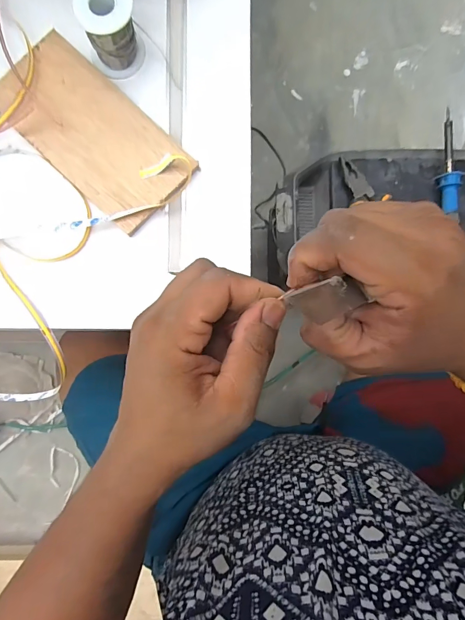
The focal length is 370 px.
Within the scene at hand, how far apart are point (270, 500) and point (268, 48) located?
3.009ft

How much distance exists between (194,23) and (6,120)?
0.204 meters

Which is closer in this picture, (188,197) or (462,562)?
(462,562)

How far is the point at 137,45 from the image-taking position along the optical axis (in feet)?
1.220

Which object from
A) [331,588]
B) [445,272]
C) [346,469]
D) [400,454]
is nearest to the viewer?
[445,272]

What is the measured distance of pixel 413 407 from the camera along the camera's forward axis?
0.457 metres

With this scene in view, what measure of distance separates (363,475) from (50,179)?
0.389 m

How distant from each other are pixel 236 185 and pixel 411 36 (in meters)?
0.808

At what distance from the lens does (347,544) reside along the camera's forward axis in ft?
0.799

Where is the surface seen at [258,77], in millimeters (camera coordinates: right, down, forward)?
(57, -511, 848)

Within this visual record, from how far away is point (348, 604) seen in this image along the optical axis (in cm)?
20.1

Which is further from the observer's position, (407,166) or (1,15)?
(407,166)

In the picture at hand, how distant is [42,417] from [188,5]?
729 millimetres

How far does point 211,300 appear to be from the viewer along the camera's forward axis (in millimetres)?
188

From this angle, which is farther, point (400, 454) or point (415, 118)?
point (415, 118)

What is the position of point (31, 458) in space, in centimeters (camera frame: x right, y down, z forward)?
(-42.7, 31.6, 75.5)

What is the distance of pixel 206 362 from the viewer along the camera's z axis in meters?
0.193

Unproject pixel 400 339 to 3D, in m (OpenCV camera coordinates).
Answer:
(0.083, 0.015, 0.187)

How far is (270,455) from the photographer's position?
0.370 meters

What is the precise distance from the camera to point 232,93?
1.209 feet

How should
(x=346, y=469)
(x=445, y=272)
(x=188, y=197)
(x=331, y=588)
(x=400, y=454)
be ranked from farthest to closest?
(x=400, y=454)
(x=188, y=197)
(x=346, y=469)
(x=331, y=588)
(x=445, y=272)

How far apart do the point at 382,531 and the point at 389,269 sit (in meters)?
0.197

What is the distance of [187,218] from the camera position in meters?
0.357
